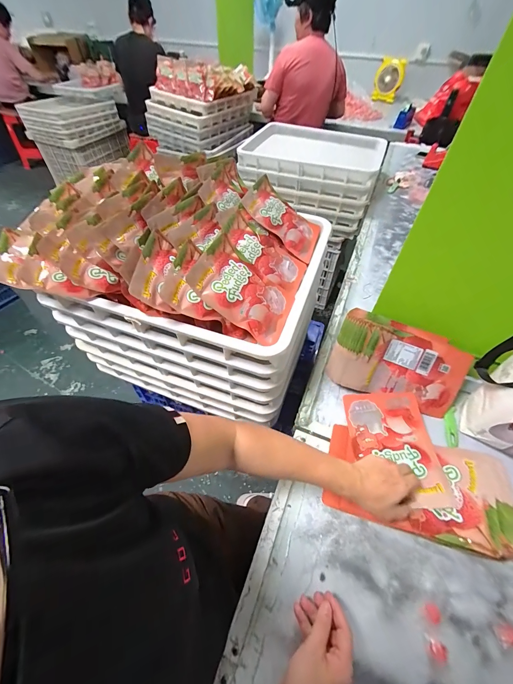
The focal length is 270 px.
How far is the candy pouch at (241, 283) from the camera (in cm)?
55.6
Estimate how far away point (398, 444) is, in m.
0.536
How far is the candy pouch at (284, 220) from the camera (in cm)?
70.1
